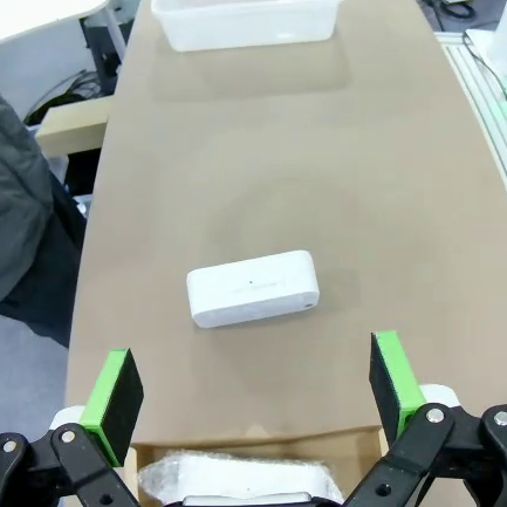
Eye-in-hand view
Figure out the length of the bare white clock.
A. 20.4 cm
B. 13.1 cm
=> B. 13.1 cm
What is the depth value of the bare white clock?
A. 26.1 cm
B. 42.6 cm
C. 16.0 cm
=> B. 42.6 cm
